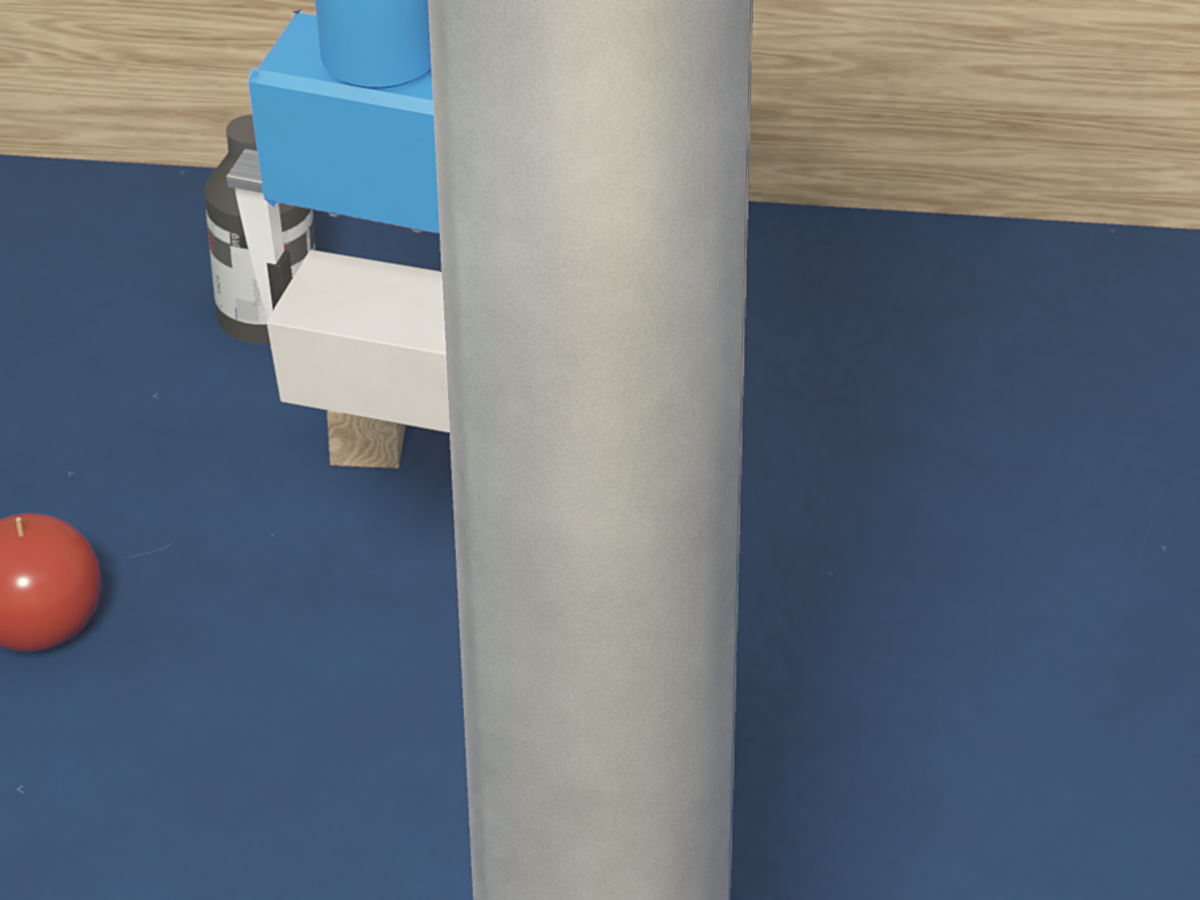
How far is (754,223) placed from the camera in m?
1.493

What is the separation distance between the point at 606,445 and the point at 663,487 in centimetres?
2.0

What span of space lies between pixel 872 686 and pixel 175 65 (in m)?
0.612

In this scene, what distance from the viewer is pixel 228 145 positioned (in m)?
1.325

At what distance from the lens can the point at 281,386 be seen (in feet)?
3.219

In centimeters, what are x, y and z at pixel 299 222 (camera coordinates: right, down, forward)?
(-17.1, -12.9, 134.6)

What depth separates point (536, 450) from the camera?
0.562 m

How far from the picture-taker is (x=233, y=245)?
4.407ft

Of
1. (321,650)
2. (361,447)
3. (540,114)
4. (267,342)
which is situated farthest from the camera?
(267,342)

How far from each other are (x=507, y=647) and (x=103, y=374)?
31.95 inches

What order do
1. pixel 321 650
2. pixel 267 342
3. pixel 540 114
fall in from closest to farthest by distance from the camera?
pixel 540 114
pixel 321 650
pixel 267 342

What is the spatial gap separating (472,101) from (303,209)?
0.834 meters

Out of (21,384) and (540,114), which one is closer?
(540,114)

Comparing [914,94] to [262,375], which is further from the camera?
[914,94]

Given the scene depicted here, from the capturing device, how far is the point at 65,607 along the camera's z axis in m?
1.159

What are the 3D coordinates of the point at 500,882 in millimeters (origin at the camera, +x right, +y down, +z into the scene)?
(-27, 118, 646)

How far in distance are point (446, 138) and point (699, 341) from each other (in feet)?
0.246

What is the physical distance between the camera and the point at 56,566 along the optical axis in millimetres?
1155

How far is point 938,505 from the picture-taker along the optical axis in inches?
50.89

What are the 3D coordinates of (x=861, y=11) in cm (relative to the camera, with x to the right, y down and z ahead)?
(15.7, -26.3, 141.9)

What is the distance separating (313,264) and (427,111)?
0.144 meters

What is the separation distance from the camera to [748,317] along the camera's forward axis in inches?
55.83
